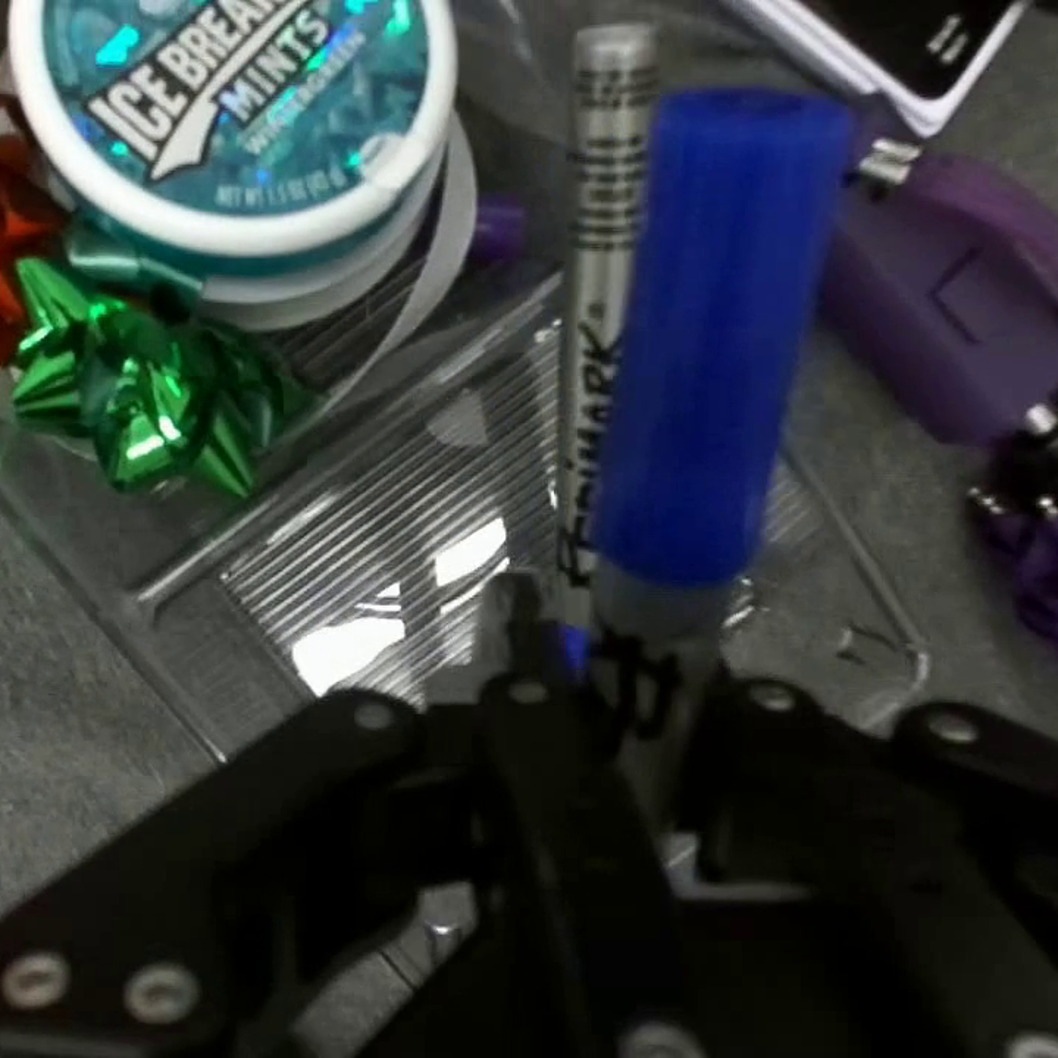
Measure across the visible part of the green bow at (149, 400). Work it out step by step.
Actual size ≈ 5.0 cm
Edge pixels: (18, 348), (265, 446)
Apparent size = √((265 - 18)² + (446 - 348)²) = 266 px
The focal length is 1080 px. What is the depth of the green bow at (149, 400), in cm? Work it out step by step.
Depth = focal length × actual size / apparent size = 1080 × 5.0 / 266 = 20.3 cm
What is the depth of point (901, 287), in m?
0.232
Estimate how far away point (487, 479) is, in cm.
26.5
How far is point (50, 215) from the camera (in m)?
0.196
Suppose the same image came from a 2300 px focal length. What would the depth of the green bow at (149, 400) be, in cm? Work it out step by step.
Depth = focal length × actual size / apparent size = 2300 × 5.0 / 266 = 43.2 cm
